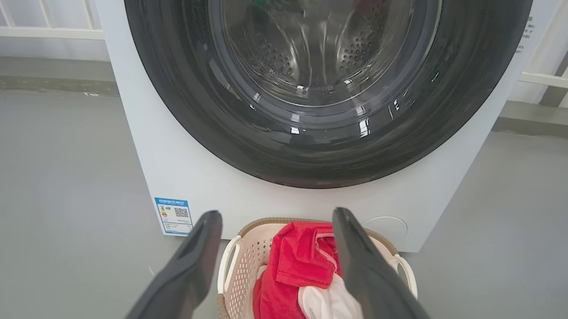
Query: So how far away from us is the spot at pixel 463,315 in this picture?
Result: Looks like 562mm.
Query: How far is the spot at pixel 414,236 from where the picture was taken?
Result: The depth is 576mm.
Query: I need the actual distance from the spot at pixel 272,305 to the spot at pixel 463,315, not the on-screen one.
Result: About 435mm, straight-line.
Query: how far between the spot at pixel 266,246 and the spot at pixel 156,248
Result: Around 259mm.
